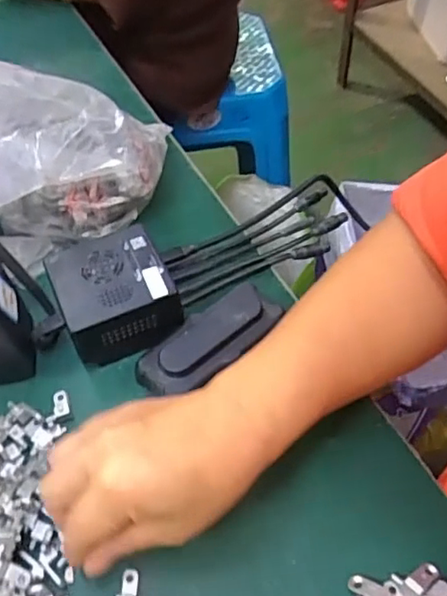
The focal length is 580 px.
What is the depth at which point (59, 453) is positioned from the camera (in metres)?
0.30

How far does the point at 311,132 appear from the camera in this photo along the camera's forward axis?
1494 mm

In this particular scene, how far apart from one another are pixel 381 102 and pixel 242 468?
1.42m

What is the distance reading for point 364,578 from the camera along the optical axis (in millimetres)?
311

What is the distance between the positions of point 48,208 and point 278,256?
0.600 ft

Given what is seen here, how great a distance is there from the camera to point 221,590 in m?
0.31

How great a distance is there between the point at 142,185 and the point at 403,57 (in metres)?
1.06

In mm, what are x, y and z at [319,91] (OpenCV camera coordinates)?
(248, -536, 1568)

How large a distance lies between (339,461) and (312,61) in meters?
1.46

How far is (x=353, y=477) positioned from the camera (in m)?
0.35

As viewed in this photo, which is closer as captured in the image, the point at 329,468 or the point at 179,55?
the point at 329,468

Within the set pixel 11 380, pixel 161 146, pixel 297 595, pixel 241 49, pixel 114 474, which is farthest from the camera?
pixel 241 49

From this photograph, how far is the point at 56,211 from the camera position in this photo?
1.474 feet

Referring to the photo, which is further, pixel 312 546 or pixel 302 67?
pixel 302 67

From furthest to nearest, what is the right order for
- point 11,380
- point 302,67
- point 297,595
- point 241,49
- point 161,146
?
point 302,67
point 241,49
point 161,146
point 11,380
point 297,595

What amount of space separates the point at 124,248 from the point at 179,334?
75mm

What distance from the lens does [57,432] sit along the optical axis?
1.199 feet

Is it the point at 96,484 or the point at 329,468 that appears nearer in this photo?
the point at 96,484

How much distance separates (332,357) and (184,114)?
2.393 ft

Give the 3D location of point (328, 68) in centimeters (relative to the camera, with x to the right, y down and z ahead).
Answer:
(27.9, -61.1, 161.3)

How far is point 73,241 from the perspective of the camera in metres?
0.47

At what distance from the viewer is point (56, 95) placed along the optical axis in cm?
41.4

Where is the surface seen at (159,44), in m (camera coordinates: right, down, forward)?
(-0.087, -0.338, 0.804)
